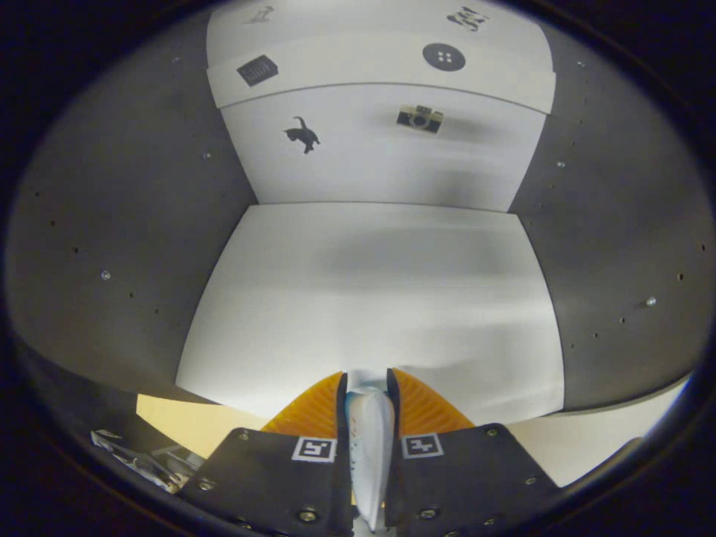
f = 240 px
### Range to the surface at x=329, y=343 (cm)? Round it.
17 cm

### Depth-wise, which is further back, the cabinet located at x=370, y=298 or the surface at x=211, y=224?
the surface at x=211, y=224

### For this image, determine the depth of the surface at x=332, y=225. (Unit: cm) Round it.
25 cm

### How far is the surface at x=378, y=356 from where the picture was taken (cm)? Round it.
16 cm

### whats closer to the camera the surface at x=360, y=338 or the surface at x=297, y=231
the surface at x=360, y=338

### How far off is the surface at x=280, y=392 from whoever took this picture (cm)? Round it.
15 cm

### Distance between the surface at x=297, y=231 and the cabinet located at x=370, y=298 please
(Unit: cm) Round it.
11 cm

